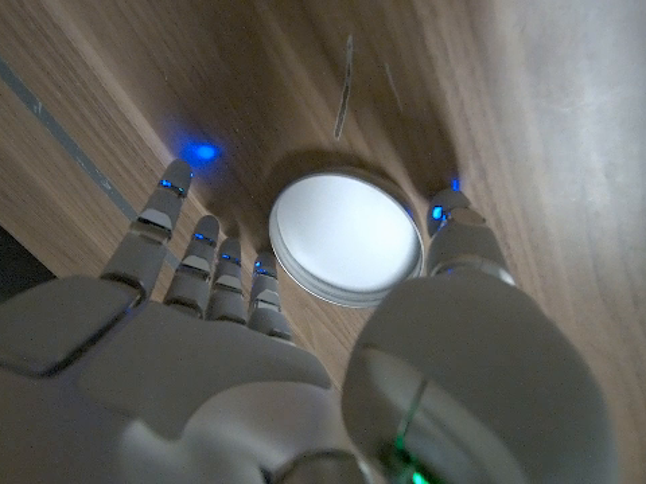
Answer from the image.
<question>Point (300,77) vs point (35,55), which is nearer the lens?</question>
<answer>point (300,77)</answer>
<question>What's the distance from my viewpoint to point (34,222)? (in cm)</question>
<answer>28.7 cm or so.</answer>
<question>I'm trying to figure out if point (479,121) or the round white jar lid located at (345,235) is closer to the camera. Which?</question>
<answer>Point (479,121) sits closer.</answer>
